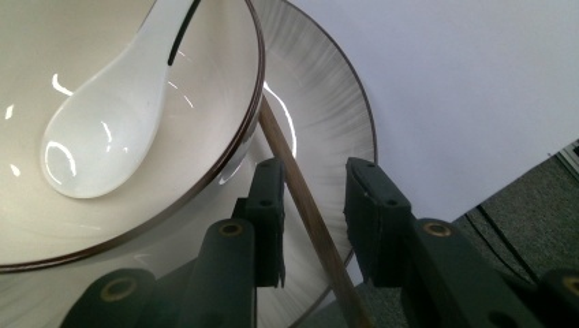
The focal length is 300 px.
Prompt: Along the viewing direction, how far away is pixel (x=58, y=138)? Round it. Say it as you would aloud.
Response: Twelve centimetres

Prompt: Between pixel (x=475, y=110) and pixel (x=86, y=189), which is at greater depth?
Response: Pixel (x=475, y=110)

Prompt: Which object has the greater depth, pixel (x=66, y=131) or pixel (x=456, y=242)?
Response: Pixel (x=66, y=131)

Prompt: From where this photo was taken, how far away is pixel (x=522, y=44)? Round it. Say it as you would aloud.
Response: Twenty centimetres

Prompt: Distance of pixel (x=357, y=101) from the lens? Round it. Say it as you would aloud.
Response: Fourteen centimetres

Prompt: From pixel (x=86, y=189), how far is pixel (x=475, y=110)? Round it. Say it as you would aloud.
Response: Twenty-one centimetres

